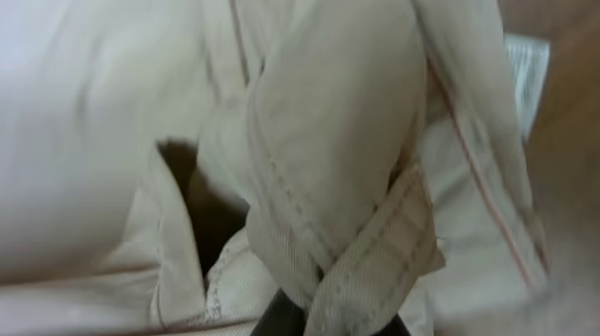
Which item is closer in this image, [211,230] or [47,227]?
[211,230]

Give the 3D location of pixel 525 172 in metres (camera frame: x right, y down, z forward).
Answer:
(0.092, 0.002, 0.177)

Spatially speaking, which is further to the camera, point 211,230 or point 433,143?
point 211,230

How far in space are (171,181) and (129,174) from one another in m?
0.031

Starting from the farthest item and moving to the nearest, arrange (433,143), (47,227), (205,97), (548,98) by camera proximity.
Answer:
(47,227)
(205,97)
(433,143)
(548,98)

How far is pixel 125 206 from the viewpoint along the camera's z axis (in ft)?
0.786

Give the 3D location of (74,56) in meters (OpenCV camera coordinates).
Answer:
(-0.117, -0.059, 0.237)

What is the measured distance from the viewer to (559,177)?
17.3 cm

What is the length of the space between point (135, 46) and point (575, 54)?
0.196 metres

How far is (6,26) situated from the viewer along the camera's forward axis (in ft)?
0.819

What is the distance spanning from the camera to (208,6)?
205 millimetres

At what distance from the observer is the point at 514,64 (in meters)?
0.168

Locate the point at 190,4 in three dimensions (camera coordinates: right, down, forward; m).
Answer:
(-0.051, -0.077, 0.208)

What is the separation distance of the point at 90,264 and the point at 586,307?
0.796 feet

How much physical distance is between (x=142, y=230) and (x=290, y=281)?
6.56 inches

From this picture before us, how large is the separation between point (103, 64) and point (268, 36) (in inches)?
3.56

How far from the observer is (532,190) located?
178mm

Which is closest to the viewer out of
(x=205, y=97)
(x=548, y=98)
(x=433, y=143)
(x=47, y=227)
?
(x=548, y=98)

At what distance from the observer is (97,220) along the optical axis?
248mm

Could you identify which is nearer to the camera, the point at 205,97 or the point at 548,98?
the point at 548,98

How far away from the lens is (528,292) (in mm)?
187

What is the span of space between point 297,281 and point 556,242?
143mm

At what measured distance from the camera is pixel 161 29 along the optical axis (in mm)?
216
